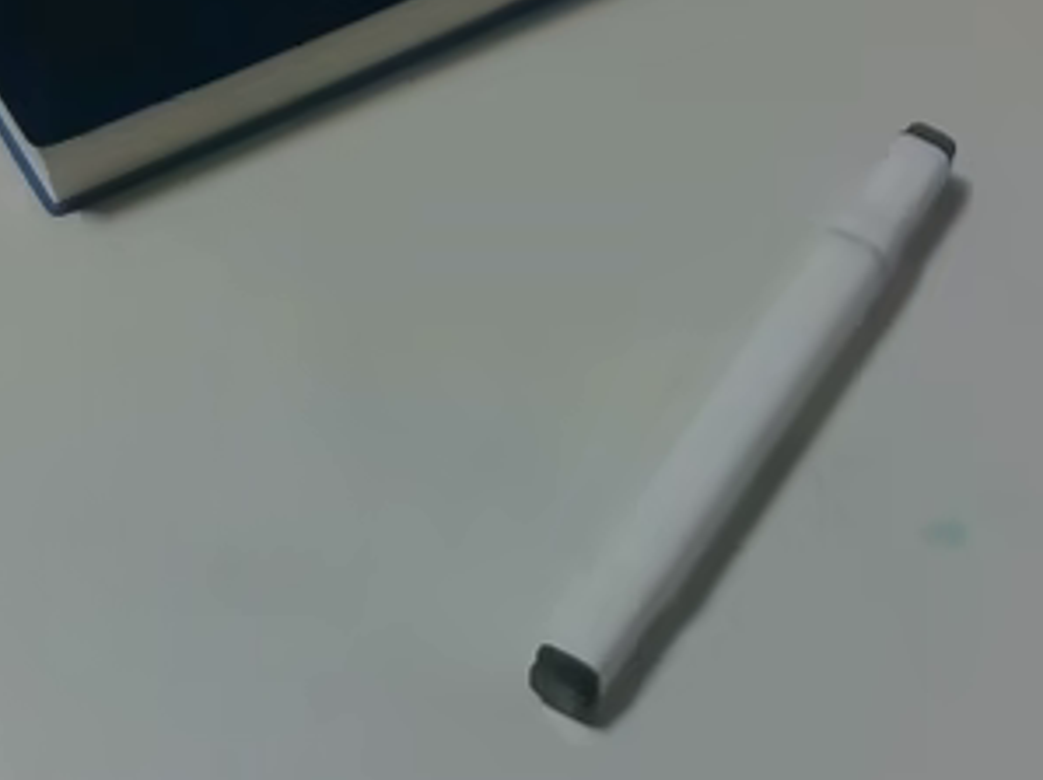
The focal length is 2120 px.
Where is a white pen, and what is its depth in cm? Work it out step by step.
Location: (607, 620)
Endpoints: (709, 395), (779, 441)
Size in pixels = √((779 - 709)² + (441 - 395)²) = 84 px
Actual size ≈ 1.7 cm
Distance from the camera = focal length × actual size / size in pixels = 2120 × 1.7 / 84 = 42.9 cm
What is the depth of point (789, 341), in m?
0.430
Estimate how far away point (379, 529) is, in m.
0.415
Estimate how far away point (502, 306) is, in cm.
44.3
